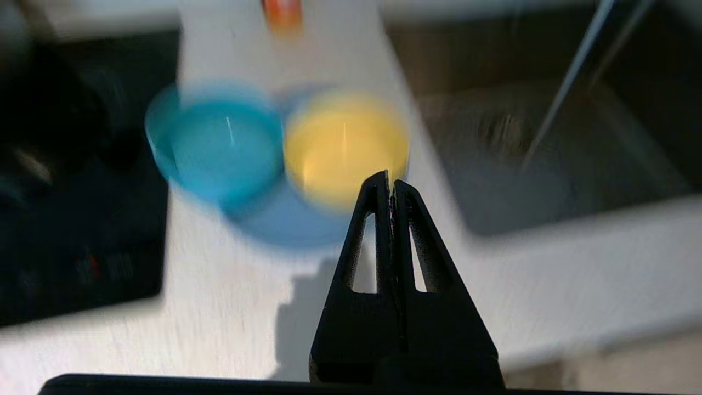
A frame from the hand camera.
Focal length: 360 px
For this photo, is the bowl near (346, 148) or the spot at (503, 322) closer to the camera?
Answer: Should be the spot at (503, 322).
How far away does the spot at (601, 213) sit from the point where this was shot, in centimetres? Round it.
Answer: It's 60 centimetres away.
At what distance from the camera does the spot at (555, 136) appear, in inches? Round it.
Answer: Its depth is about 27 inches.
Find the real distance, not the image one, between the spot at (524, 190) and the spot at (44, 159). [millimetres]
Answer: Best guess: 678 millimetres.
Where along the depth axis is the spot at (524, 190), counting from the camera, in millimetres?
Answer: The spot at (524, 190) sits about 624 millimetres away.
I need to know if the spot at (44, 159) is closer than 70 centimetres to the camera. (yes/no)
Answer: yes
